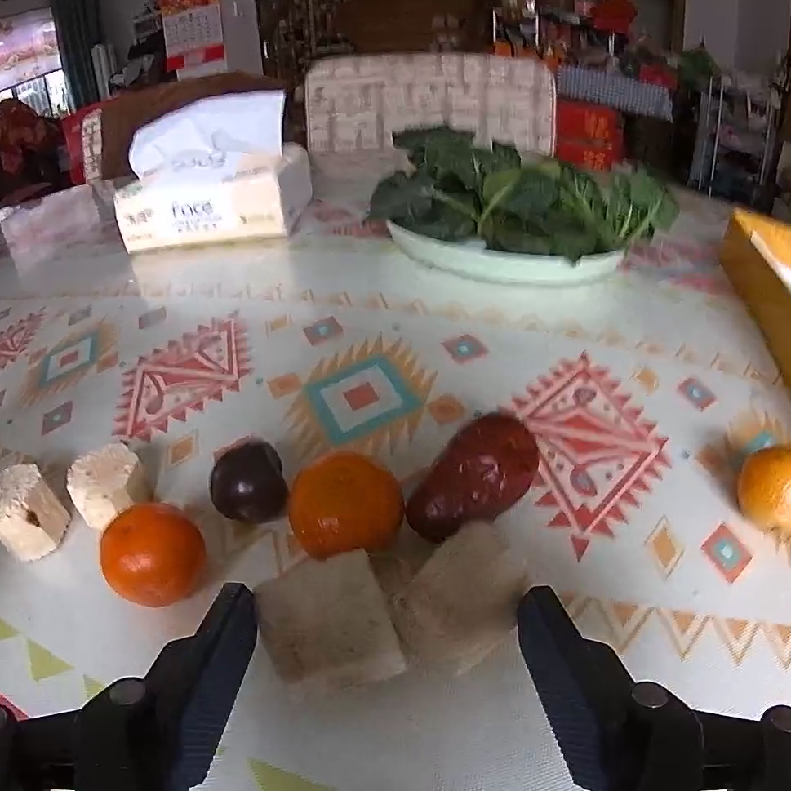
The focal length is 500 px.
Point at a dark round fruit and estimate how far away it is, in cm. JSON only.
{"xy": [246, 481], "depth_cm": 15.4}
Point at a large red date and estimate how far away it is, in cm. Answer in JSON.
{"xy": [474, 474], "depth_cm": 14.0}
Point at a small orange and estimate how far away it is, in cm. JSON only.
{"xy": [779, 487], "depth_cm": 13.1}
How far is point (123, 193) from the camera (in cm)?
30.7
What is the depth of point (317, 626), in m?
0.104
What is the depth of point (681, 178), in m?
2.794
